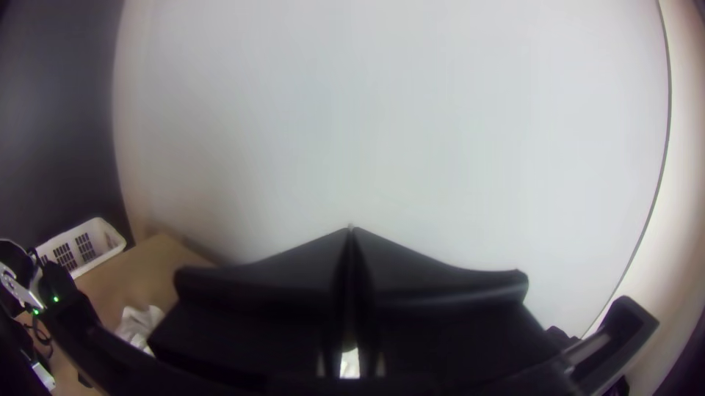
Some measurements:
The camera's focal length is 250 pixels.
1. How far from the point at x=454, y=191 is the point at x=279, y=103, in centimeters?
41.6 centimeters
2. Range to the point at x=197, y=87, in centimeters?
60.5 centimeters
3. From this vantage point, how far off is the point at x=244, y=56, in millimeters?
533 millimeters
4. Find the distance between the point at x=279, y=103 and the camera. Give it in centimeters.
53.3 centimeters
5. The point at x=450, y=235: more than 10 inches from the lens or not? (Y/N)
Y
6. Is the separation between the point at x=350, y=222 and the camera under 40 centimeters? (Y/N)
N
